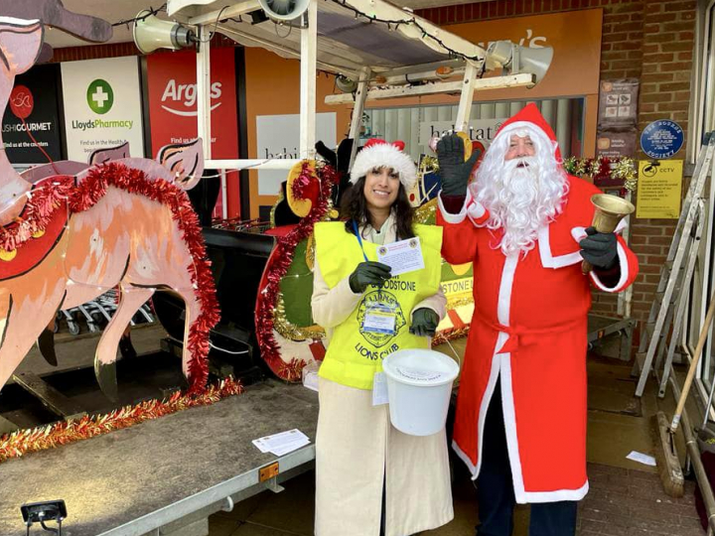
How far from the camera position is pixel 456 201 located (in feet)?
7.70

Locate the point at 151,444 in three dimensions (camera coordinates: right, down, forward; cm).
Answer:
(-91, 78, 249)

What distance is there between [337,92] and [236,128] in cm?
194

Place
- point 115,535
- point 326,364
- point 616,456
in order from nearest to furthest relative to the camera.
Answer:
point 115,535 < point 326,364 < point 616,456

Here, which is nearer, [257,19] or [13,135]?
[257,19]

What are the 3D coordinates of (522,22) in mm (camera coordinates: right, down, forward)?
(1671, -2489, 5824)

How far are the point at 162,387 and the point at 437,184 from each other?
2.33 m

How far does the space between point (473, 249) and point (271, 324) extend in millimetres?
1207

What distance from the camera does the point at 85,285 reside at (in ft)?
8.04

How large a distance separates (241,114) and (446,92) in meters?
3.94

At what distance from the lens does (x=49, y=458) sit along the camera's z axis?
7.64 feet

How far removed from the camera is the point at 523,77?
3.93 metres

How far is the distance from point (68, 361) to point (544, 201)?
4.53 meters

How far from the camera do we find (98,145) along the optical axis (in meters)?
8.51

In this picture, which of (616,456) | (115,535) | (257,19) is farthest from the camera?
(616,456)

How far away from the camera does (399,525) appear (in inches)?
89.3

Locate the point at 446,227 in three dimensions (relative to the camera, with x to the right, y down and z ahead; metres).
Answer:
(0.38, -0.17, 2.42)

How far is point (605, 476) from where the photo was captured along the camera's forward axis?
3.50 m

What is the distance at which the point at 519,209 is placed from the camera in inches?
88.6

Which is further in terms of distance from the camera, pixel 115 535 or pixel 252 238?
pixel 252 238

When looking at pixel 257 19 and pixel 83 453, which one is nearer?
pixel 83 453

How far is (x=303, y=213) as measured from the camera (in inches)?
117

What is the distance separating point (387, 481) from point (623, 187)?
378cm
